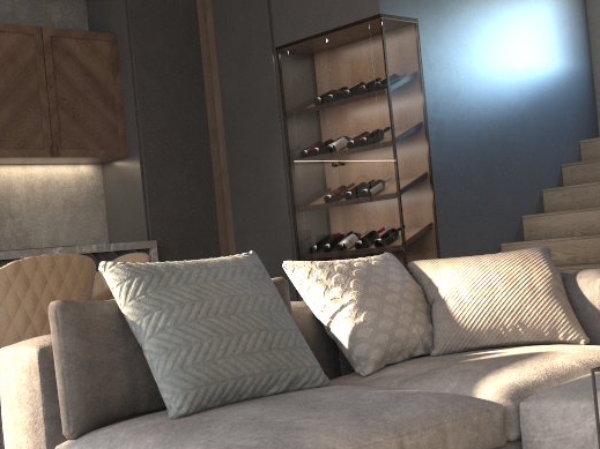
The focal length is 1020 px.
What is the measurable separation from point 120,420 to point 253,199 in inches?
181

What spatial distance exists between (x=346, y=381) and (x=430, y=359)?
0.28 metres

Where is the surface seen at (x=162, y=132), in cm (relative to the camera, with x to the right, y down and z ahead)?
(-96, -64, 721)

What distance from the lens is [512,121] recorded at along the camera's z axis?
7.14 metres

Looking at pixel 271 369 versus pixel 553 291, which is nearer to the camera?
pixel 271 369

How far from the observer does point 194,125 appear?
740 cm

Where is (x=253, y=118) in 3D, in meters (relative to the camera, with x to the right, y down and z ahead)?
(-0.32, -0.75, 7.22)

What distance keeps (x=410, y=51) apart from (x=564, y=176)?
1782 millimetres

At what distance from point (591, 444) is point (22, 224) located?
5285 mm

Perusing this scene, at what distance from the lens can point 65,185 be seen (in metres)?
7.24

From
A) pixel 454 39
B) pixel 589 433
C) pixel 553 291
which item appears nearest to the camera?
pixel 589 433

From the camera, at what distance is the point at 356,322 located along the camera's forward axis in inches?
126

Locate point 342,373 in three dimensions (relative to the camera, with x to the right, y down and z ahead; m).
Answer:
(0.14, 0.50, 3.39)

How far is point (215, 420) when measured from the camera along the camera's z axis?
2419 millimetres

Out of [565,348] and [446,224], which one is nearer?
[565,348]

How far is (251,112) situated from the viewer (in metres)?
7.23

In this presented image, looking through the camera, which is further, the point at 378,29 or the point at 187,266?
the point at 378,29

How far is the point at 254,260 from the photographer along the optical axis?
3007 millimetres

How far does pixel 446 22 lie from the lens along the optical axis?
6738mm

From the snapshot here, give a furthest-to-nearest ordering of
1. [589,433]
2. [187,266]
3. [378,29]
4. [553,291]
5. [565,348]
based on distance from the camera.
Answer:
[378,29]
[553,291]
[565,348]
[187,266]
[589,433]

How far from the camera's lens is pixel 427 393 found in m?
2.60

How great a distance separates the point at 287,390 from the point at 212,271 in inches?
15.4

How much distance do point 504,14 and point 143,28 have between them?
99.7 inches
